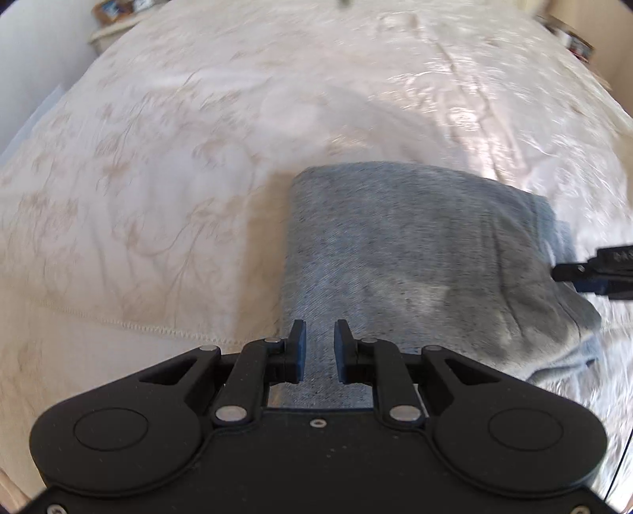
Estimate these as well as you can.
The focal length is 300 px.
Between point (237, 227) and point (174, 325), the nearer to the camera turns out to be point (174, 325).
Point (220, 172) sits 294 mm from the camera.
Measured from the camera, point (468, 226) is 238 mm away.
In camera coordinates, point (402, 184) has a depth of 269 mm.
